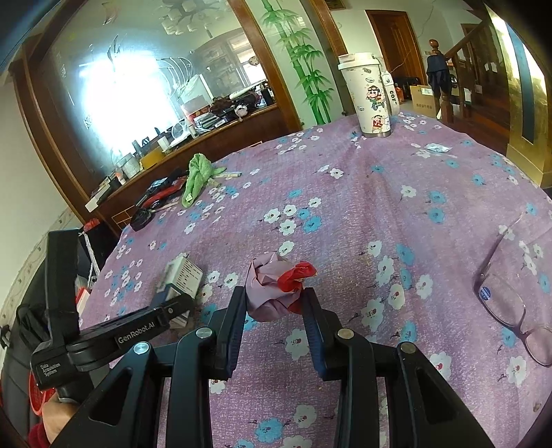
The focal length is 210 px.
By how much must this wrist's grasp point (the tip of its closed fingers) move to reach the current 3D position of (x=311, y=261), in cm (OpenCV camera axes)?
(3.8, -1.3, 8.3)

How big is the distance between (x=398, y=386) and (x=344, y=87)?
0.882m

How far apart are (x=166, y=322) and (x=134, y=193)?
93.2 centimetres

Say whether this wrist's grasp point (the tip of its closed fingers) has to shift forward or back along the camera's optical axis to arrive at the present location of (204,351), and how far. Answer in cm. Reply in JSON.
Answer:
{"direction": "back", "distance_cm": 6.0}

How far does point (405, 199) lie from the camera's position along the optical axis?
21.1 centimetres

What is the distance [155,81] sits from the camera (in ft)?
2.122

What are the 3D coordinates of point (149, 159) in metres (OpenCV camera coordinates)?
(-0.497, -0.319, 0.708)

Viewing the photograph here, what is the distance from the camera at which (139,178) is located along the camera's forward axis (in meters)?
0.762

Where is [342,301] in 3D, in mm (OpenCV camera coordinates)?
(59, 53, 166)

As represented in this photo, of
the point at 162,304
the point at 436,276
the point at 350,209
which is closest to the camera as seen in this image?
the point at 436,276

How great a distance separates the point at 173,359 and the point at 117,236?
1435 mm

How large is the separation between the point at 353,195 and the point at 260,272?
7.69 inches

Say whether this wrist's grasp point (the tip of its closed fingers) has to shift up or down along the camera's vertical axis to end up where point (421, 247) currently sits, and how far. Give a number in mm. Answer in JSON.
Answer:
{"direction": "up", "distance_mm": 28}

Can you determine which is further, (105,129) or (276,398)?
(105,129)

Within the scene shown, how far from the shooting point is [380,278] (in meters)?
0.163

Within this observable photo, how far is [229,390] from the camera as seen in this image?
0.457 feet

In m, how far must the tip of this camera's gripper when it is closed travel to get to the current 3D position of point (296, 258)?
0.098

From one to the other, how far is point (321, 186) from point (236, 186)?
0.630 ft

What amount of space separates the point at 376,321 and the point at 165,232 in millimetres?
396

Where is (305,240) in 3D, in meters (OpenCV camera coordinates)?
(0.038, 0.003, 0.237)

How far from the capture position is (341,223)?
0.232 m

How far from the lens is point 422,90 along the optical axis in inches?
72.33

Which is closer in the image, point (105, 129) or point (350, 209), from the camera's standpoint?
point (350, 209)

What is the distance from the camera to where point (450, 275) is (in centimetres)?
13.0

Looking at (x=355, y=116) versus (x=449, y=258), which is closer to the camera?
(x=449, y=258)

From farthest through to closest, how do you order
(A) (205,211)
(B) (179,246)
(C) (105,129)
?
1. (C) (105,129)
2. (A) (205,211)
3. (B) (179,246)

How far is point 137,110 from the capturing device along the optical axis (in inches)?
28.91
